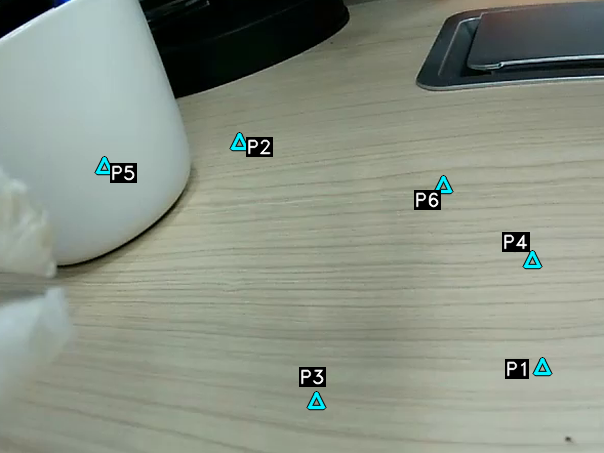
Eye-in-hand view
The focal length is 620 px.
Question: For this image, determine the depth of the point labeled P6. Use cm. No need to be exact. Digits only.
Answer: 17

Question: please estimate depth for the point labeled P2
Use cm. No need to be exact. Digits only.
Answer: 25

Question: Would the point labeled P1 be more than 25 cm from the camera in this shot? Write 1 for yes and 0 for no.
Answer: 0

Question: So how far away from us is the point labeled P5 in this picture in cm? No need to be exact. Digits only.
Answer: 19

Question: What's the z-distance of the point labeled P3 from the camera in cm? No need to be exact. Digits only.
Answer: 12

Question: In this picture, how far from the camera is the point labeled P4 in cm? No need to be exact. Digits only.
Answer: 13

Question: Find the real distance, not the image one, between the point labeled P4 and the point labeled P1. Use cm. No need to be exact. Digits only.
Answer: 3

